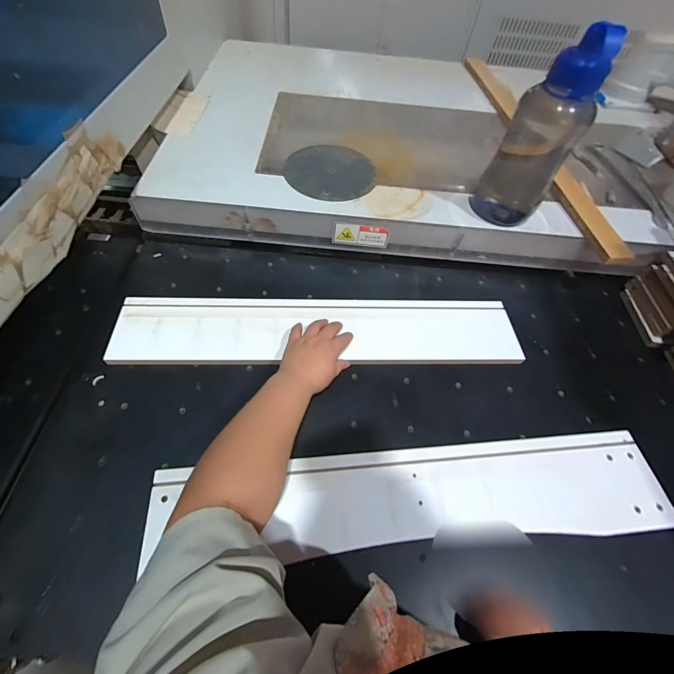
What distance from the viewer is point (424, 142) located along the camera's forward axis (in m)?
0.756

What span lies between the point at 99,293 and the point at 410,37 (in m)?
2.148

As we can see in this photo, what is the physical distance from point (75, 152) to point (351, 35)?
2016 mm

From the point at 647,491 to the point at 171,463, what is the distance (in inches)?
25.00

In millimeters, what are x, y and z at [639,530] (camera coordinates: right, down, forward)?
(378, 240, 462)

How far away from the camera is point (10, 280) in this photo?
361 mm

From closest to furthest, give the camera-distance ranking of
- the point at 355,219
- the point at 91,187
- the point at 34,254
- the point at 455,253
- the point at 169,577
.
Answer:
the point at 169,577 → the point at 34,254 → the point at 91,187 → the point at 355,219 → the point at 455,253

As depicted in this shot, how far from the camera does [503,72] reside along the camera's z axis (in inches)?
37.27

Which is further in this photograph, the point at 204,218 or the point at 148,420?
the point at 204,218

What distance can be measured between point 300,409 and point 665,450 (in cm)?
53.9

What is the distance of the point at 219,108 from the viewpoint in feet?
2.316

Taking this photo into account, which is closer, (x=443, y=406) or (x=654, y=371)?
(x=443, y=406)

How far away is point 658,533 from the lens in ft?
1.543

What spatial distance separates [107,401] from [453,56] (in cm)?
234.1

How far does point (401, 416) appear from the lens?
523mm

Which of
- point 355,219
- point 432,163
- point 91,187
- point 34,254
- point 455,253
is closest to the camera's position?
point 34,254

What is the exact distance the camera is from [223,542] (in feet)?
0.886

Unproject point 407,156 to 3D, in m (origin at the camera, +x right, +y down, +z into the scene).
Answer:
(0.147, -0.385, 0.710)

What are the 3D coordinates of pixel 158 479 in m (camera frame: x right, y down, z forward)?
(-0.228, 0.179, 0.436)

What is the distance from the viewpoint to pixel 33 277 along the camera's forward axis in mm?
395

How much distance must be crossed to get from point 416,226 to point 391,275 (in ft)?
0.358

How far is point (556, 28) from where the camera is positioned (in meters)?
1.746

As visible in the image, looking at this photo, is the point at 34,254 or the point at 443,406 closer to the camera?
the point at 34,254
